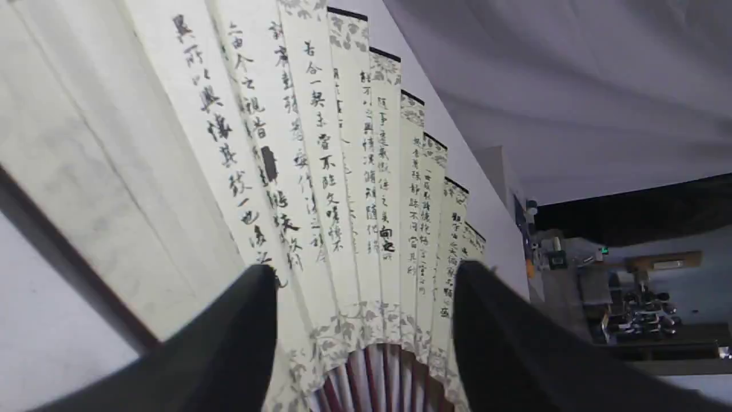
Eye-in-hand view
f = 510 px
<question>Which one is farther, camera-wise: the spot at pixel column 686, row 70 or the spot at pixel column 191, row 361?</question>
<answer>the spot at pixel column 686, row 70</answer>
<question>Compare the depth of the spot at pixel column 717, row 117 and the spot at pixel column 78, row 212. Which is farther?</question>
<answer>the spot at pixel column 717, row 117</answer>
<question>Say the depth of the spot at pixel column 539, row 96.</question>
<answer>about 1572 millimetres</answer>
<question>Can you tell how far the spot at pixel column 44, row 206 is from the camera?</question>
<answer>about 131 millimetres</answer>
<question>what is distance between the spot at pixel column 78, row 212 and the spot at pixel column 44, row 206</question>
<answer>about 9 millimetres</answer>
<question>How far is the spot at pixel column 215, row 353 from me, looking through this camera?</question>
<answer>about 77 millimetres</answer>
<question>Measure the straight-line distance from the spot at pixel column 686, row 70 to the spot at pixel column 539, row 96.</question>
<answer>about 388 millimetres</answer>
